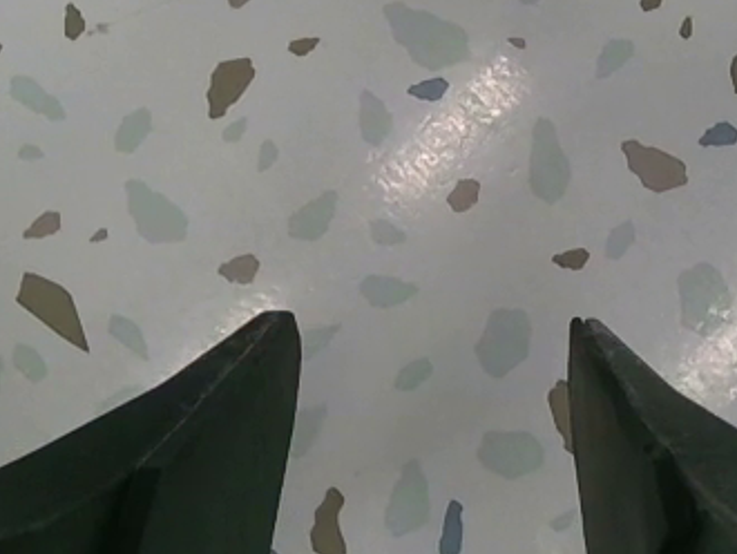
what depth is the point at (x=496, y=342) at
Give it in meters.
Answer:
about 0.246 m
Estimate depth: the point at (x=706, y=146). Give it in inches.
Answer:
about 9.4 in
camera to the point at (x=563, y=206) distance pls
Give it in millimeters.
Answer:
about 243 mm
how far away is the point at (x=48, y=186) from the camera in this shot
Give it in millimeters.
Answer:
about 254 mm
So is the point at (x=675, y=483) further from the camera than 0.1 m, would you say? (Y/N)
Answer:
N
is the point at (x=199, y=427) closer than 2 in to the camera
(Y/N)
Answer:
N
